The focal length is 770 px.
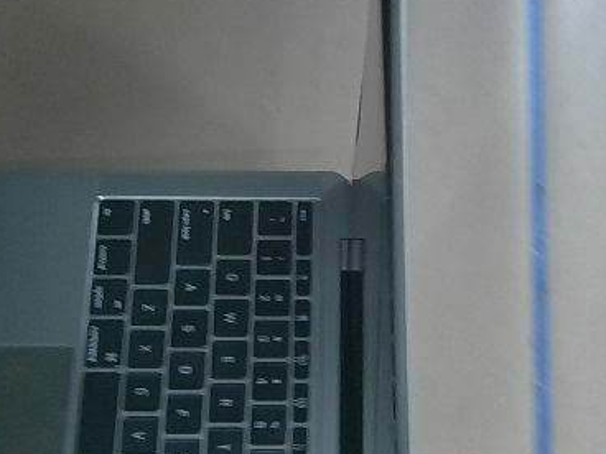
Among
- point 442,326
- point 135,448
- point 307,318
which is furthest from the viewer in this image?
point 442,326

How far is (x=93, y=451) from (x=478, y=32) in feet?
1.048

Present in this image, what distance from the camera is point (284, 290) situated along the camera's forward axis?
0.377 m

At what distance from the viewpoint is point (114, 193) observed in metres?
0.383

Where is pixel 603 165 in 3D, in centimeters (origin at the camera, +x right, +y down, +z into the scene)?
(18.3, -3.8, 45.6)

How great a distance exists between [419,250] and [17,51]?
23.4 cm

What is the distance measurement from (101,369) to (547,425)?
234 mm

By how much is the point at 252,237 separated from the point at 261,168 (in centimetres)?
4.8

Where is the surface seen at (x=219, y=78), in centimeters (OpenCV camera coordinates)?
(-4.5, -8.1, 42.3)

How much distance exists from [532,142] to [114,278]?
251mm

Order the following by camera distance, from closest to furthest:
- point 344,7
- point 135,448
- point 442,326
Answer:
point 135,448 → point 442,326 → point 344,7

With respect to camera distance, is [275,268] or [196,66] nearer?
[275,268]

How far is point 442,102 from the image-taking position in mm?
446

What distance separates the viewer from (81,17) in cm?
41.7

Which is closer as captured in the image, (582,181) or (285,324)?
(285,324)

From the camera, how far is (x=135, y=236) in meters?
0.377

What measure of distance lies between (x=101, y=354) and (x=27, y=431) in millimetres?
46

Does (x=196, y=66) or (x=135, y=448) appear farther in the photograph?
(x=196, y=66)

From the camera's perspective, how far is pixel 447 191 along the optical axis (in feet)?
1.416

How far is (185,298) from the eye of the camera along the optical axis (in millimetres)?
371

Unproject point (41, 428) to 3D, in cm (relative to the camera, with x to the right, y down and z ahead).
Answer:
(-11.7, 9.1, 35.0)

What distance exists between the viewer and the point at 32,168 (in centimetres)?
39.0

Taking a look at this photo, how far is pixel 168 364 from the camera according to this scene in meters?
0.362
